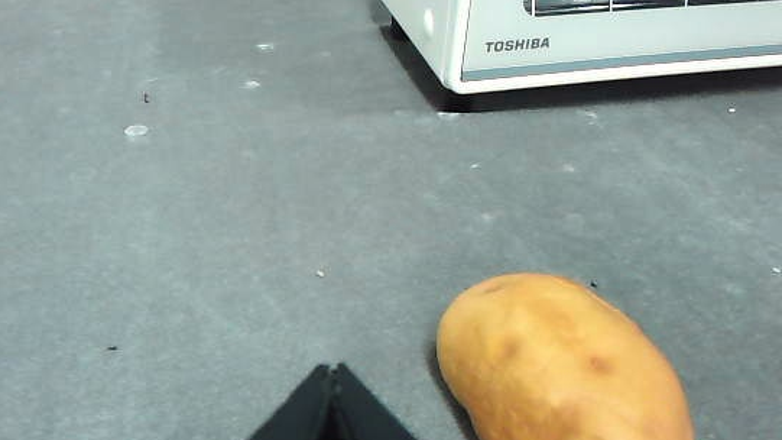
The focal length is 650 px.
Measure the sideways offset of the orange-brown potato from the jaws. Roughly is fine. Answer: right: 7 centimeters
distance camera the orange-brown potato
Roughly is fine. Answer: about 19 centimeters
